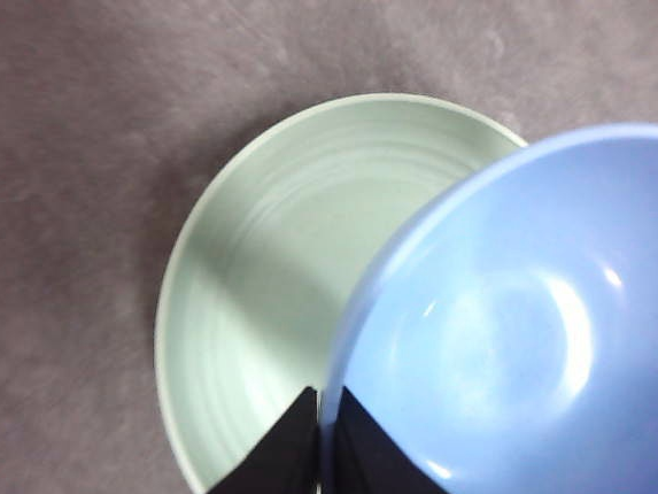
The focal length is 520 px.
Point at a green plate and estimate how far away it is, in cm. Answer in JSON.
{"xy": [280, 236], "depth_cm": 22.2}
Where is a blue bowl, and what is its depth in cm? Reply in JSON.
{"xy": [510, 344], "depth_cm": 16.0}
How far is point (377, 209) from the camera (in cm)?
23.5
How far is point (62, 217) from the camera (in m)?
0.206
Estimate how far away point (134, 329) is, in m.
0.210
